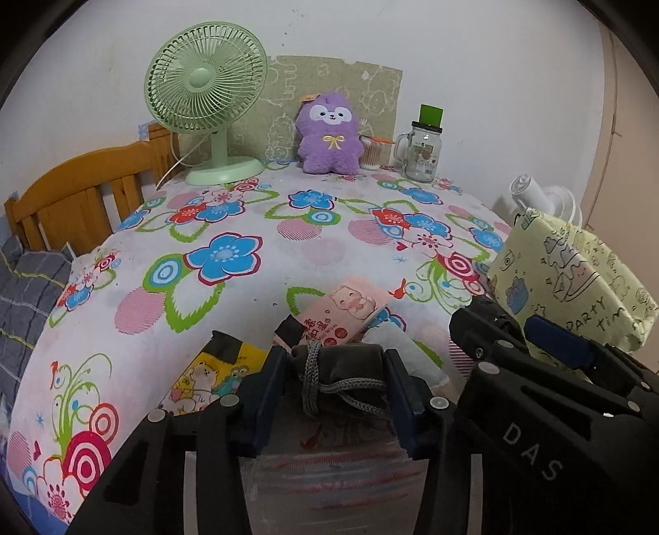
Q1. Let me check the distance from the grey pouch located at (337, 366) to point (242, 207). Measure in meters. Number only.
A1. 0.304

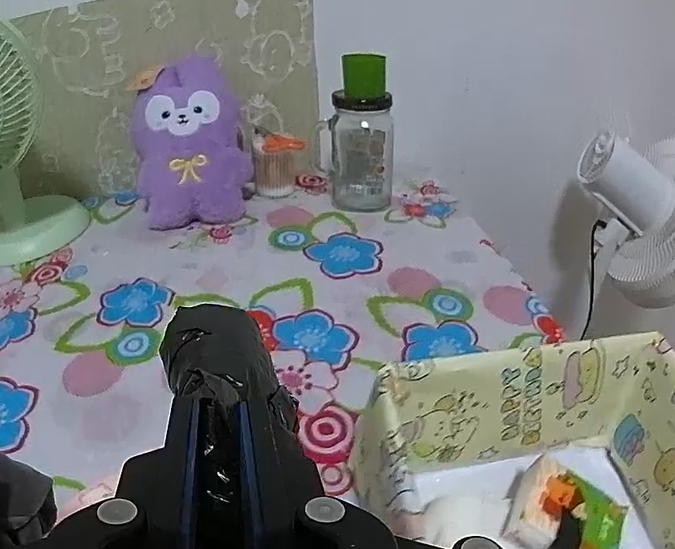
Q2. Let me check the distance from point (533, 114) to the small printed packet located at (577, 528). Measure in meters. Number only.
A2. 0.685

